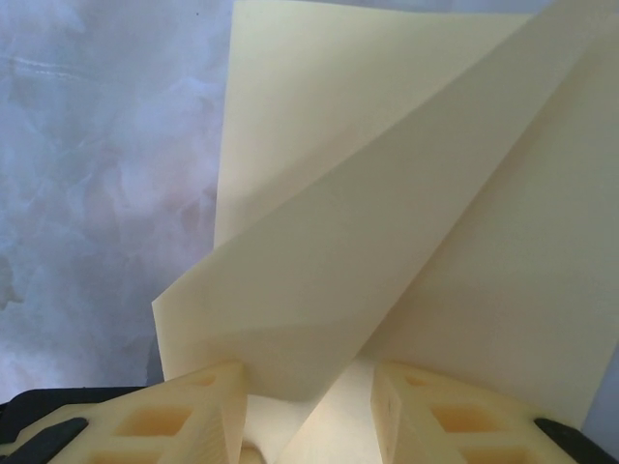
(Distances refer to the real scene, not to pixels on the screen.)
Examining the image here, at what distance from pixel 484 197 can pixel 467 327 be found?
0.085ft

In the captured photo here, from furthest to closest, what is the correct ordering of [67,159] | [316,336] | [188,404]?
1. [67,159]
2. [316,336]
3. [188,404]

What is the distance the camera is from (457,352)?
7.7 cm

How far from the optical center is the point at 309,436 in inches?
3.80

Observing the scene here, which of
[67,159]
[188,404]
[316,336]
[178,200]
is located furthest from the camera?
[67,159]

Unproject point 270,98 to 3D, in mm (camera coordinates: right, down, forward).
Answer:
(-10, -34, 93)

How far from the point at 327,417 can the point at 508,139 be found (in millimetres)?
74

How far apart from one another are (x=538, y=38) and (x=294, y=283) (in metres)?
0.07

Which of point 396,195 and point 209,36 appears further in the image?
point 209,36

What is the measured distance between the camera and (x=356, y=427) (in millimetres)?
91

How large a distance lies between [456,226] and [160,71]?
0.318 feet

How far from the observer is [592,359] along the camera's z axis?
0.07 m

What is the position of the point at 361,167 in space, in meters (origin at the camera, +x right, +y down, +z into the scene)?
(0.011, -0.014, 0.079)

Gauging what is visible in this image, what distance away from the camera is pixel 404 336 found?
81 millimetres

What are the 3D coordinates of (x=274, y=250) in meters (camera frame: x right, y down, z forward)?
(-0.008, 0.003, 0.090)

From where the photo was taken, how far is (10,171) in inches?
6.74

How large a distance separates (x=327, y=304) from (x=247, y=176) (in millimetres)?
39

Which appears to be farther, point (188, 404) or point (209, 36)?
point (209, 36)

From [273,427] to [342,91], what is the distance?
3.32 inches

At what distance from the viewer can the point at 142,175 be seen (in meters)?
0.13

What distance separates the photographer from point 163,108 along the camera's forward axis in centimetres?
11.6

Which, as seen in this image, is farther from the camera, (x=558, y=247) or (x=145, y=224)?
(x=145, y=224)

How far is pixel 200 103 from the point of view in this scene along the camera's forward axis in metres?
0.11
